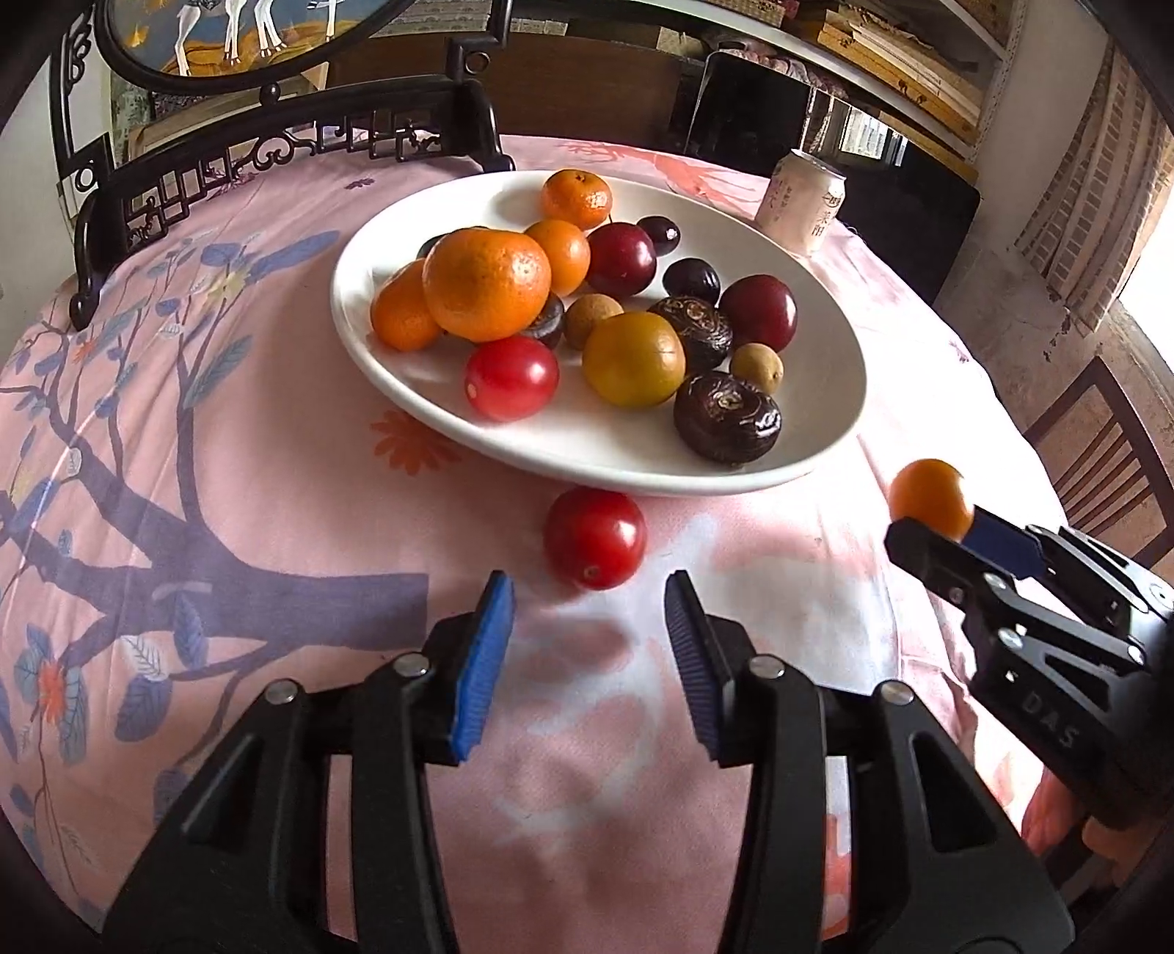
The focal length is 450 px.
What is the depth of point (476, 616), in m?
0.096
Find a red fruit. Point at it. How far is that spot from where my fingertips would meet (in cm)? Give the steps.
Where the fingertips would meet: at (586, 583), depth ≈ 13.1 cm
Red fruit: at (594, 537), depth ≈ 12.1 cm
Forward = object depth − fingertip depth = 12.1 − 13.1 = -1.0 cm
Right of the fingertips ≈ 0.2 cm
Down from the fingertips ≈ -1.5 cm
Straight-line distance = √(forward² + right² + down²) = √((-1.0)² + 0.2² + (-1.5)²) = 1.8 cm
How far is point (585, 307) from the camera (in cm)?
17.4
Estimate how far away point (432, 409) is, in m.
0.118
